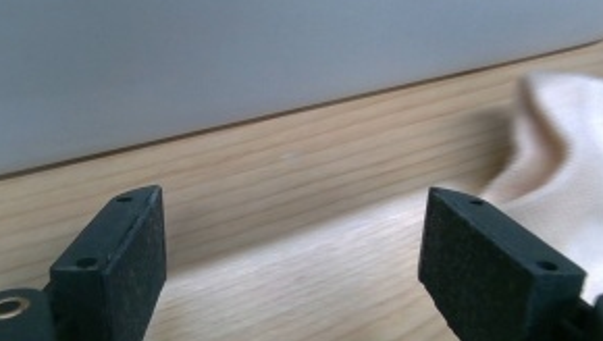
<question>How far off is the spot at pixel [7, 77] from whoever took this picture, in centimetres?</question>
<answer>9.4 cm</answer>
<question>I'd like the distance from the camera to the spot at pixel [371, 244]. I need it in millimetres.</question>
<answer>133 mm</answer>
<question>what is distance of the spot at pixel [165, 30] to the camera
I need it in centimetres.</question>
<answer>10.2 cm</answer>
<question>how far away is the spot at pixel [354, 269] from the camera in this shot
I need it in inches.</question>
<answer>5.0 in</answer>
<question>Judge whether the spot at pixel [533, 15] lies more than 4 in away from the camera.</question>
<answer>yes</answer>
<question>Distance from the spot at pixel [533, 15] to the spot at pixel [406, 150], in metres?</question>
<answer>0.062 m</answer>
